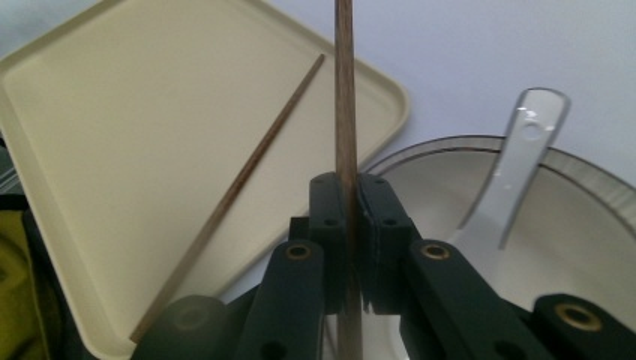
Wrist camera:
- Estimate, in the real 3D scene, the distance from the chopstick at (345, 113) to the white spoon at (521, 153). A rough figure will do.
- From the chopstick at (345, 113) to the white spoon at (521, 153) it is 3 inches.
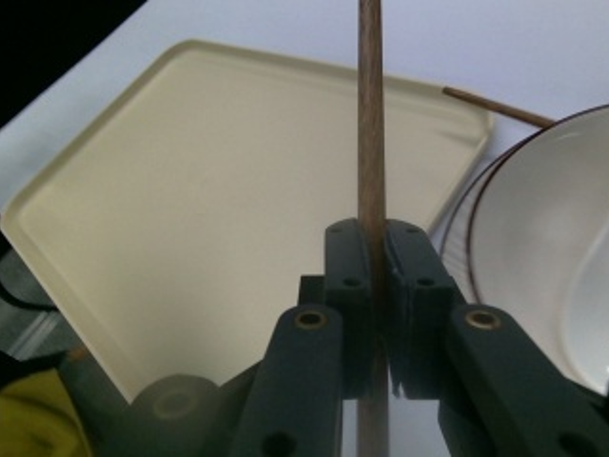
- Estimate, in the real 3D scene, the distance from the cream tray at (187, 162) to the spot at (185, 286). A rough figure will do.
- From the cream tray at (187, 162) to the spot at (185, 286) it is 5 inches.
